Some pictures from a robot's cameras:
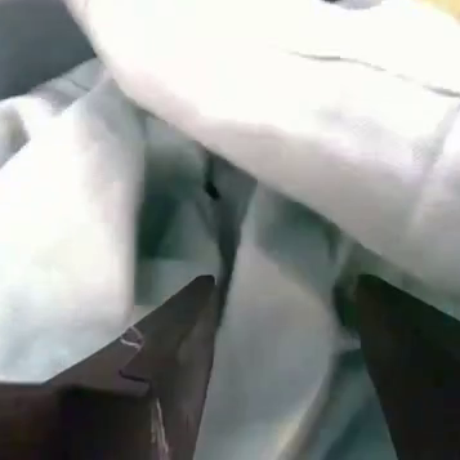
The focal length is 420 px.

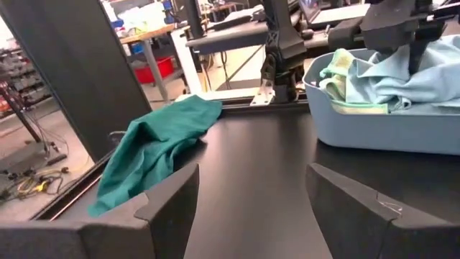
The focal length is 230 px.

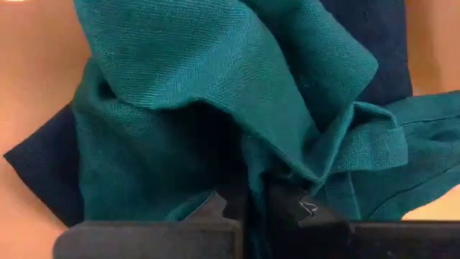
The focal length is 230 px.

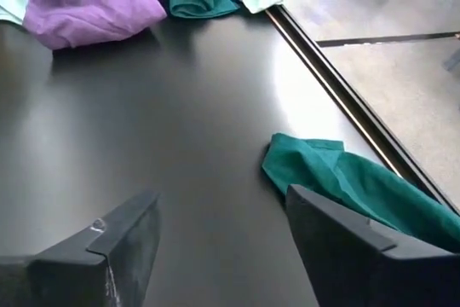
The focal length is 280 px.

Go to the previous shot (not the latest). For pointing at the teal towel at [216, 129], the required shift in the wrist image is up.
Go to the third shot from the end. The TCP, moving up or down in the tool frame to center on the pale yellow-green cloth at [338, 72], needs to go 1.7 cm up.
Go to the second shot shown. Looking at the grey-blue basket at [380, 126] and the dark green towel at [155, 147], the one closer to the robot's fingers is the grey-blue basket.
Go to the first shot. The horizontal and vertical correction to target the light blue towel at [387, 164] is 1.3 cm right and 4.0 cm up.
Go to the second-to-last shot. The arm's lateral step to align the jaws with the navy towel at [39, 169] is 9.1 cm left.
